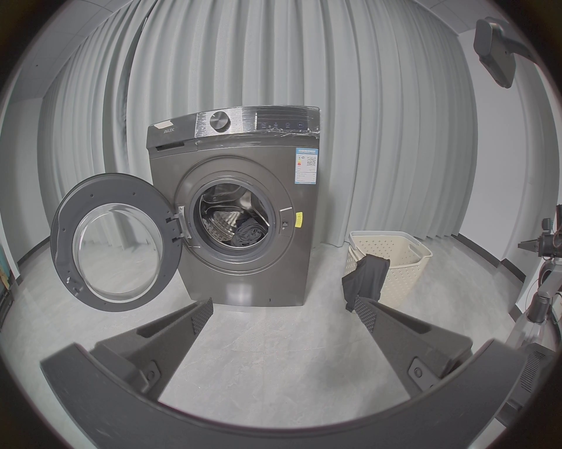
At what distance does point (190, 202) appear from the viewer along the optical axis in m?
0.49

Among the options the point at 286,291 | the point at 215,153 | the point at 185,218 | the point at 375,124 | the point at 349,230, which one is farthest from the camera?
the point at 349,230

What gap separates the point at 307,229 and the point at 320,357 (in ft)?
1.71

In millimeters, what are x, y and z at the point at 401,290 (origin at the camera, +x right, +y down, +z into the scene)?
(584, 321, 573)

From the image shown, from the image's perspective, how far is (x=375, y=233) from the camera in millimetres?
731

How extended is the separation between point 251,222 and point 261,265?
0.867ft

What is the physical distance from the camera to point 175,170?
1.440 feet

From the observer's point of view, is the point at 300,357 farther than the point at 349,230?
No

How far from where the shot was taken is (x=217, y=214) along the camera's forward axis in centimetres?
84.0

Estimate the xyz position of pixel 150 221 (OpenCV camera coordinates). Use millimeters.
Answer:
(-418, -8, 396)

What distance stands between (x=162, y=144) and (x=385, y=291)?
1059mm

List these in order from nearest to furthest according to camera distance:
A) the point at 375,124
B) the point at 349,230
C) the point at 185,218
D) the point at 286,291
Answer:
the point at 185,218, the point at 286,291, the point at 375,124, the point at 349,230

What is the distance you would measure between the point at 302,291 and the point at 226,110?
29.66 inches

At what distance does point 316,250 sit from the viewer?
3.964 ft

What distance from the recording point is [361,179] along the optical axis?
1.04 m

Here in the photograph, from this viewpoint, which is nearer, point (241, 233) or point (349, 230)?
point (241, 233)

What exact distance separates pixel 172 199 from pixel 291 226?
446 mm

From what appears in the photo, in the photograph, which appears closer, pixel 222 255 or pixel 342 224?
pixel 222 255

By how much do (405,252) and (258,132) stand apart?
0.91 meters

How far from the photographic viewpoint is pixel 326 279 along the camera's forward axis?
2.925ft

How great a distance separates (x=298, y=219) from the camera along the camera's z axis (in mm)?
513

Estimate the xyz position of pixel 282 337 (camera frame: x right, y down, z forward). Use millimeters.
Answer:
(9, 493, 560)

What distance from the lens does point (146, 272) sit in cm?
39.6
